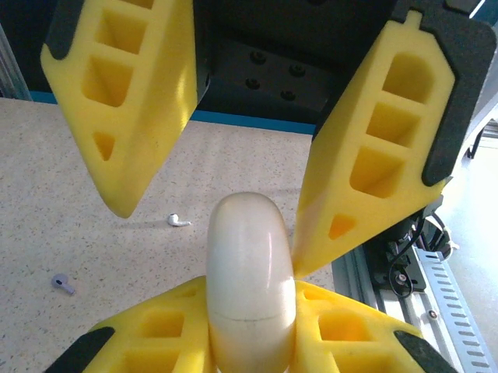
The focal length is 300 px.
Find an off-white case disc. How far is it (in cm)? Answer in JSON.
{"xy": [250, 272], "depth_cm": 6.1}
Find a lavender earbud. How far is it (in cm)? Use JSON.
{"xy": [63, 284], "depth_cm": 34.8}
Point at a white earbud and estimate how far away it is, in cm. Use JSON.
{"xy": [177, 221], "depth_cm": 43.8}
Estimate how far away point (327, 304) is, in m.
0.071
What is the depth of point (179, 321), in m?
0.069
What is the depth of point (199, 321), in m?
0.065
